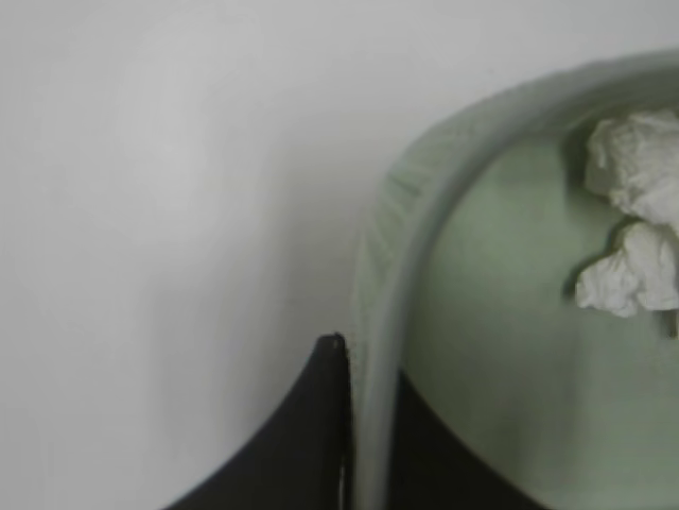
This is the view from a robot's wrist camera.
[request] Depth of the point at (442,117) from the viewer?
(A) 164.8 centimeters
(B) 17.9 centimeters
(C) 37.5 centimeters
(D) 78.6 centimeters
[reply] B
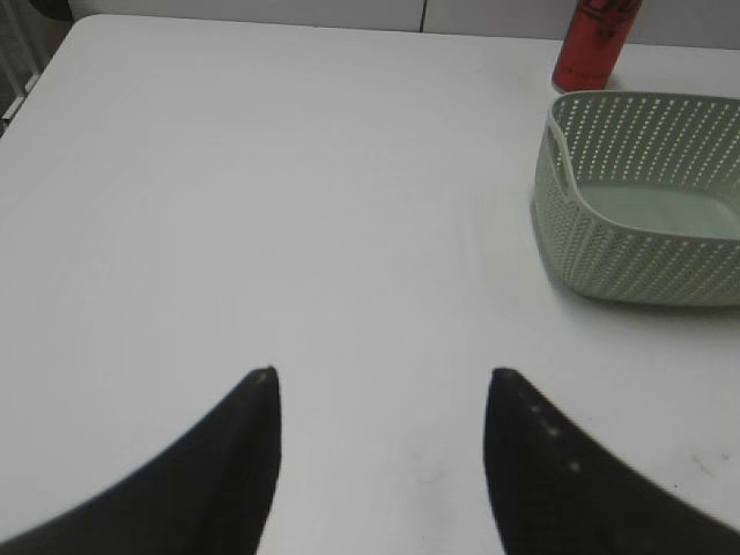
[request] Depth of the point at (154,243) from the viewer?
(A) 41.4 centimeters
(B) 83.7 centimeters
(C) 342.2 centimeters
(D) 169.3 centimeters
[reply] A
